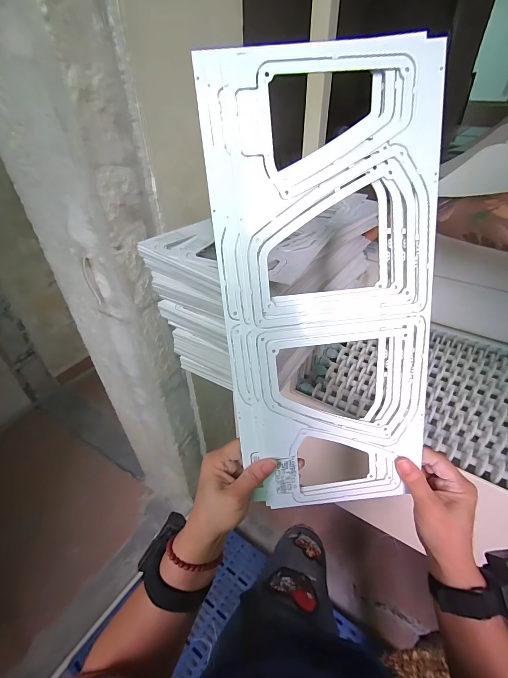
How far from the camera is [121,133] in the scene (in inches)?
24.44

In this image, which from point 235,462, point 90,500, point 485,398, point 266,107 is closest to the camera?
point 266,107

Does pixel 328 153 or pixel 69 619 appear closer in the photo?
pixel 328 153

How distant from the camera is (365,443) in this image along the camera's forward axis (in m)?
0.331

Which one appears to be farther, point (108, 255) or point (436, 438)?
point (108, 255)

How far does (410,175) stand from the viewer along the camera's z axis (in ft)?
0.888

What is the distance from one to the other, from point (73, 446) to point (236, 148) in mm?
1773

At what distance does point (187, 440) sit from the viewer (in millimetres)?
1100

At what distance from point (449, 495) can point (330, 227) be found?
0.380 metres

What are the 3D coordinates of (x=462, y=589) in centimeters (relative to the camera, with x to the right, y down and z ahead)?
(20.5, 24.8, 29.2)

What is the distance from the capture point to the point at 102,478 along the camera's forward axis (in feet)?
4.965

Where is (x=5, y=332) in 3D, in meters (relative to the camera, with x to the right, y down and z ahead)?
(-1.280, -0.022, 1.686)

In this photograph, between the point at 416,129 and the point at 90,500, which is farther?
the point at 90,500

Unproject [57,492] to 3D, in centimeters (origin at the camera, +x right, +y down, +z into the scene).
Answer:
(-92.9, 73.2, 147.9)

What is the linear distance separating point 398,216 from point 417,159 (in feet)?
0.143

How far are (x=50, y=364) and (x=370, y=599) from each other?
81.07 inches

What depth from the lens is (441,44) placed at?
0.251 metres

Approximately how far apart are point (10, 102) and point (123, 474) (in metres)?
1.418

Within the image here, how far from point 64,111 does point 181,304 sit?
0.378 metres

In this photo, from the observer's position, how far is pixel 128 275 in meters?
0.701

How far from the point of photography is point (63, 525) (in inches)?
53.42

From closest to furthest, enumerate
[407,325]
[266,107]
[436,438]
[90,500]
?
[266,107]
[407,325]
[436,438]
[90,500]

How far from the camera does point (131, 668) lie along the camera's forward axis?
0.296 meters
